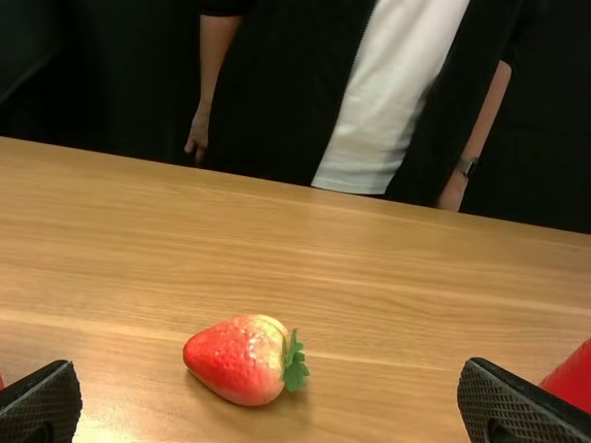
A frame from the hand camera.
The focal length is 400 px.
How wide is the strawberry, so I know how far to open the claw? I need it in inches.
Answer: 2.8 inches.
